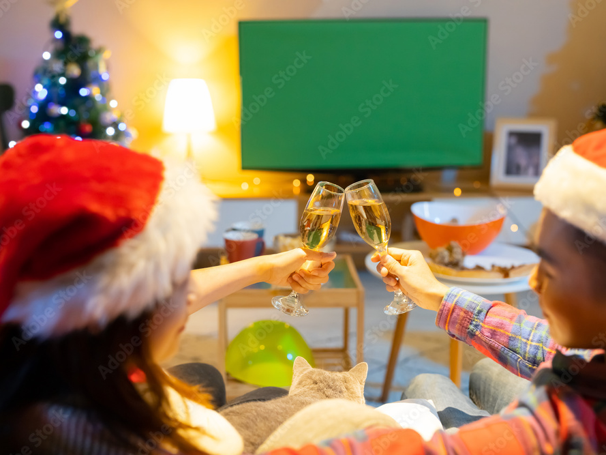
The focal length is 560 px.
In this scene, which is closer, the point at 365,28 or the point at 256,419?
the point at 256,419

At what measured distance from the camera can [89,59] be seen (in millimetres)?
3500

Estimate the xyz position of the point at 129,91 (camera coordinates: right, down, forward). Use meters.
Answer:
(-1.23, -0.96, 3.99)

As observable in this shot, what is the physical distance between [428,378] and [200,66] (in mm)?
3204

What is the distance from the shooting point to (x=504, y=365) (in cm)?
115

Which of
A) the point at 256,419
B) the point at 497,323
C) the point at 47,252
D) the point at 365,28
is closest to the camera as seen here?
the point at 47,252

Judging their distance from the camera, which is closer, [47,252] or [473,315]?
[47,252]

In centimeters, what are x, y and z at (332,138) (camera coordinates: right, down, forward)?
(21, -62, 385)

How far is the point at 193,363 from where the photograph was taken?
129cm

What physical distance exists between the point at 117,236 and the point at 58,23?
3313 millimetres

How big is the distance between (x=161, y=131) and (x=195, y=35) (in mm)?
722

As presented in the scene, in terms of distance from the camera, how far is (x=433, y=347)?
2704 millimetres

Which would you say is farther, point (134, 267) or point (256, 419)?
point (256, 419)

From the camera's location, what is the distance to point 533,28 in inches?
157

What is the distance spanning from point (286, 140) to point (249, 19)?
902 mm

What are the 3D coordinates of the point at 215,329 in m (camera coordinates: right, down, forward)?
(-0.46, 0.54, 2.96)

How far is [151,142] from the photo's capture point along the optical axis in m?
4.07

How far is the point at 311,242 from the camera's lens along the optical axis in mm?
1402

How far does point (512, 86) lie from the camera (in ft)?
13.4

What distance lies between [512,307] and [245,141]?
2903mm

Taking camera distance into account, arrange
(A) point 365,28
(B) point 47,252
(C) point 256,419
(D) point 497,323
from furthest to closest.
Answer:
(A) point 365,28 → (D) point 497,323 → (C) point 256,419 → (B) point 47,252

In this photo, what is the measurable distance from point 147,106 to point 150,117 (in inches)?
3.1

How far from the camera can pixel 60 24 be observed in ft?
11.4
